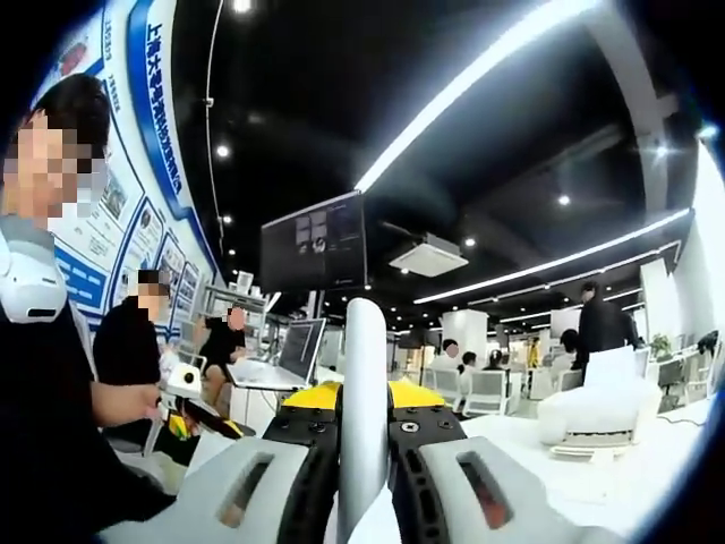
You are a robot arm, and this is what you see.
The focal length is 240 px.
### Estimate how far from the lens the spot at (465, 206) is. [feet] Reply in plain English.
About 9.0 ft.

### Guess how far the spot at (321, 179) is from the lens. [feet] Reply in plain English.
The camera is 8.6 ft from the spot at (321, 179).

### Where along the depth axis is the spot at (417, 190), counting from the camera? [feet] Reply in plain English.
The spot at (417, 190) sits about 8.7 ft away.

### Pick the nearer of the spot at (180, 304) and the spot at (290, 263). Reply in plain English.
The spot at (290, 263), I think.

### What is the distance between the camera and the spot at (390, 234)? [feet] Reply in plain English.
11.6 ft or so.

